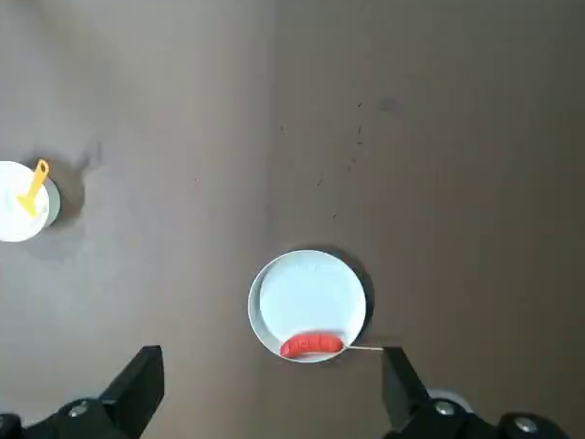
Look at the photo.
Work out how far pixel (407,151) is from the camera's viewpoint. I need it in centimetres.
About 56.1 centimetres from the camera.

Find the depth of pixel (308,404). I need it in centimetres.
61.6 centimetres from the camera.

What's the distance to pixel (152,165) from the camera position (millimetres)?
Roughly 579 millimetres.

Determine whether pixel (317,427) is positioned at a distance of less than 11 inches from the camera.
No.

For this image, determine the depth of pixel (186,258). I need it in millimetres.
595 millimetres, roughly.

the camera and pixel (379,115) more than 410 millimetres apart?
Yes.

